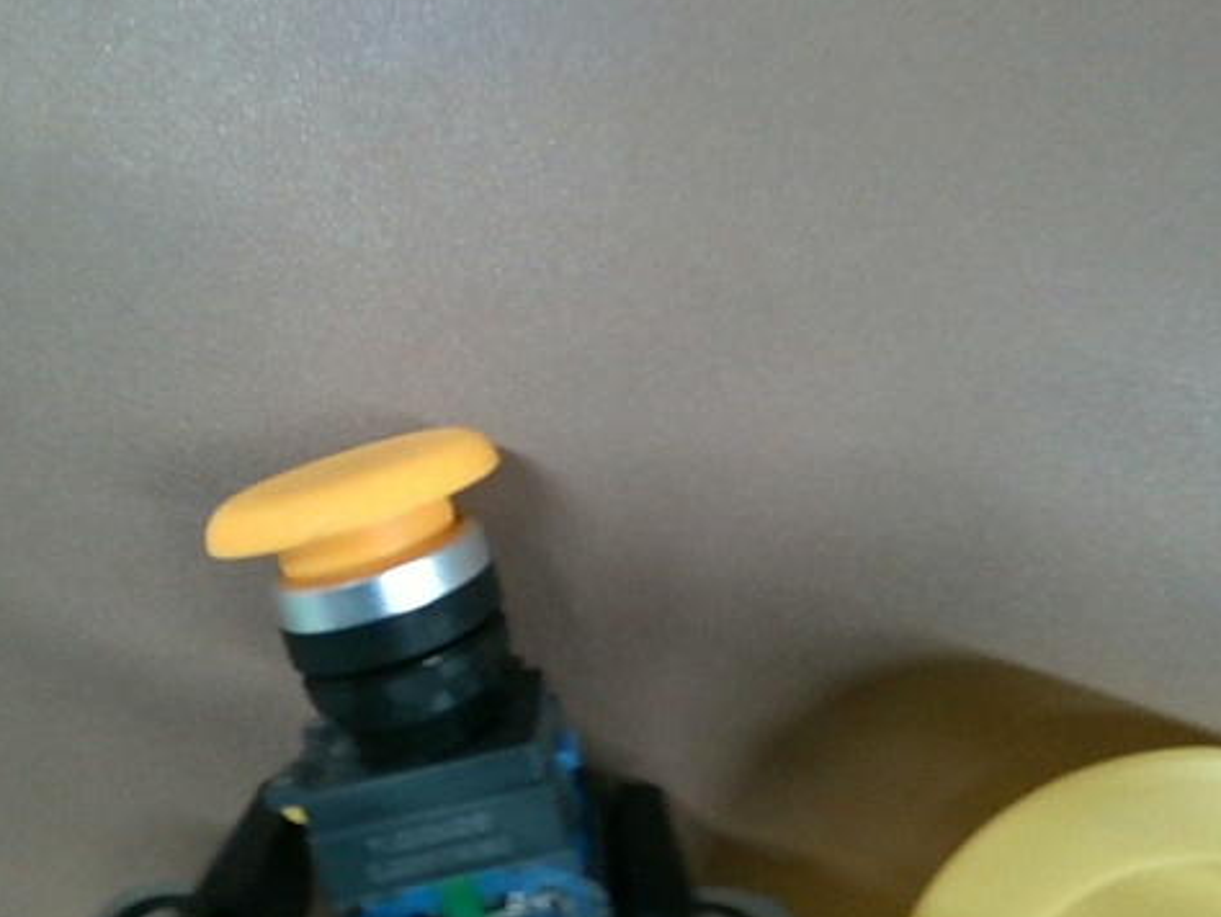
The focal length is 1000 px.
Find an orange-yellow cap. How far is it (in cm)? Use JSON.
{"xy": [351, 513], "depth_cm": 11.9}
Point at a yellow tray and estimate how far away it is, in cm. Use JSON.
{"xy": [1157, 900], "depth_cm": 14.9}
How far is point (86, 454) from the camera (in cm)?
15.3
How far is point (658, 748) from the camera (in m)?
0.152
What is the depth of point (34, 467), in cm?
15.4
